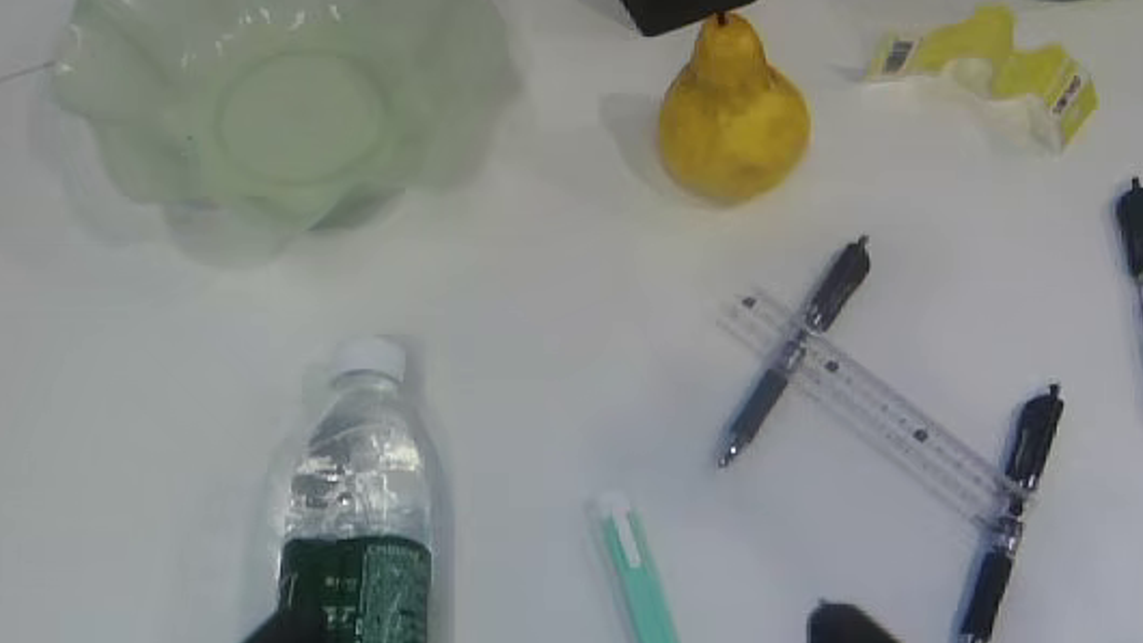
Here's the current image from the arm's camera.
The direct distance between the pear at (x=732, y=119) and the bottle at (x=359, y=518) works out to 254 millimeters.
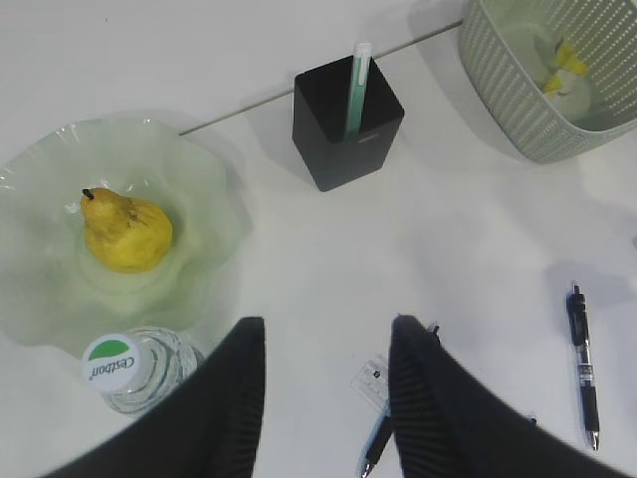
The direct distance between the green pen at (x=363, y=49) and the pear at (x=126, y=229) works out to 252 millimeters.
